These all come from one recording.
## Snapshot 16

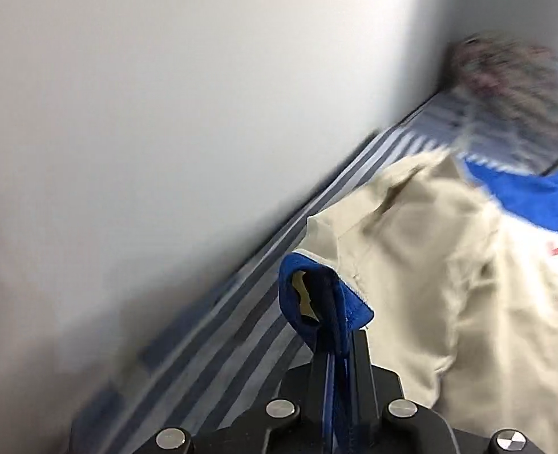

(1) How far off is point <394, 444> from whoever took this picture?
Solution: 6.0 centimetres
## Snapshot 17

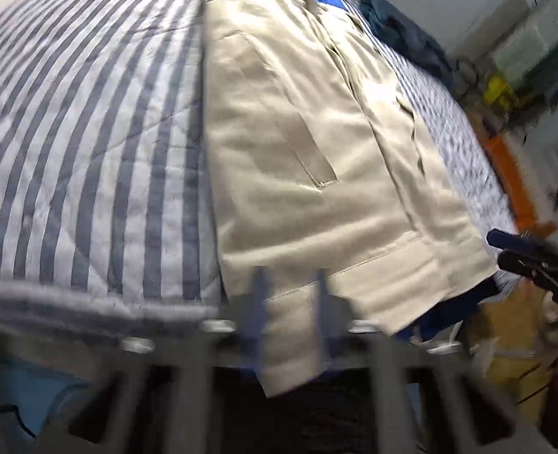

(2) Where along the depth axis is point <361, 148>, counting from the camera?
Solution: 19.2 centimetres
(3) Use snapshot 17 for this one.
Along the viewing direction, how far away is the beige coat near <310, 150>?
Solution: 16.7 centimetres
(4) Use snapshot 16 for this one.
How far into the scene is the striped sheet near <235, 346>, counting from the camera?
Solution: 25.5 centimetres
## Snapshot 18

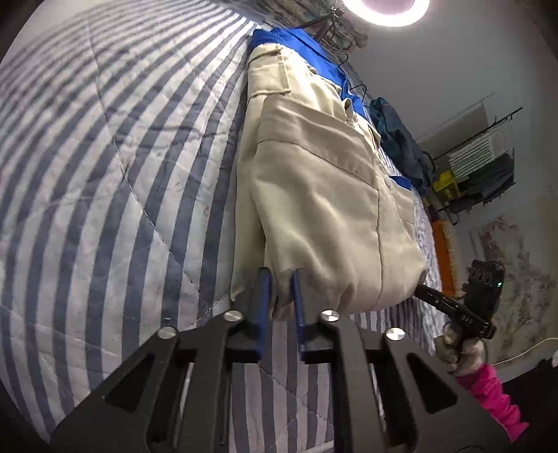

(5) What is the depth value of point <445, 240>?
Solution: 148.1 centimetres
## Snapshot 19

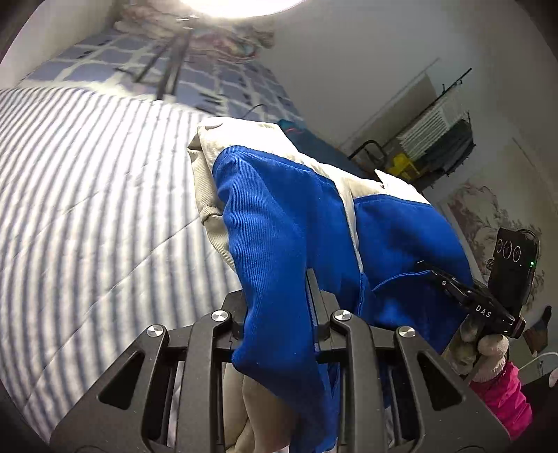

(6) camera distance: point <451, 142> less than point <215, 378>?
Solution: No
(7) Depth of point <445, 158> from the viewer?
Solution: 169.3 centimetres
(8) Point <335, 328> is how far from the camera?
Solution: 7.4 centimetres
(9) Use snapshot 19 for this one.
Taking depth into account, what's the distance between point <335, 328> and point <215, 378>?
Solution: 4.8 centimetres
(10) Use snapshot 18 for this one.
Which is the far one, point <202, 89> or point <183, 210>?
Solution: Point <202, 89>
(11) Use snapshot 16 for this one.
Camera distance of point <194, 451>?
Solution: 6.5 centimetres
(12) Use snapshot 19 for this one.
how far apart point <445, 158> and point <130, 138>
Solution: 249.2 centimetres
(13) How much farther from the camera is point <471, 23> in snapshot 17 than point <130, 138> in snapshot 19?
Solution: 102.0 centimetres
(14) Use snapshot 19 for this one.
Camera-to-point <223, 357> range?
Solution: 6.4 centimetres
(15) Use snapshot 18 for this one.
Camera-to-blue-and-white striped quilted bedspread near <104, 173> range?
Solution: 10.0 centimetres
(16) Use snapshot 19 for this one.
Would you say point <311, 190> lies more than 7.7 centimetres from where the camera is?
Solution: Yes
